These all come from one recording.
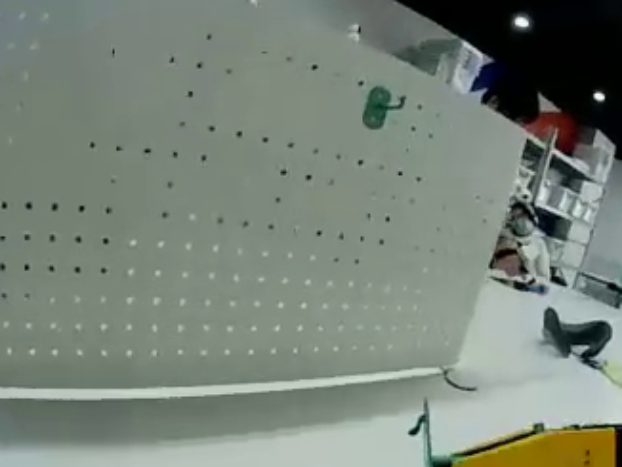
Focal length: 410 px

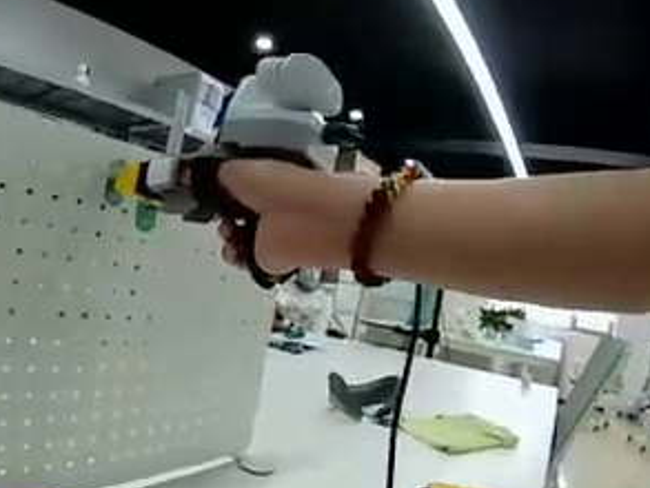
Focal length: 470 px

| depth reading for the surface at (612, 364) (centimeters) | 92 |
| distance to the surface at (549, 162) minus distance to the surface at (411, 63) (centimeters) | 125 |
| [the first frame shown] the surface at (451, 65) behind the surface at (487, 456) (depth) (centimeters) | 258 |
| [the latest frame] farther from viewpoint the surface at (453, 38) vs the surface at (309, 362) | surface at (453, 38) |
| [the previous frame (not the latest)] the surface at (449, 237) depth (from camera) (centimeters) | 48 |
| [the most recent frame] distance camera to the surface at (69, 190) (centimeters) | 36 |
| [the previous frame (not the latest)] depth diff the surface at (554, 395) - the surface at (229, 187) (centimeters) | 15 |
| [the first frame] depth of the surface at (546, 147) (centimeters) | 323 |
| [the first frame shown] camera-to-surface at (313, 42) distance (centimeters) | 35 |
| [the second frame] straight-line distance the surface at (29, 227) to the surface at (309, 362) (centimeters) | 122 |
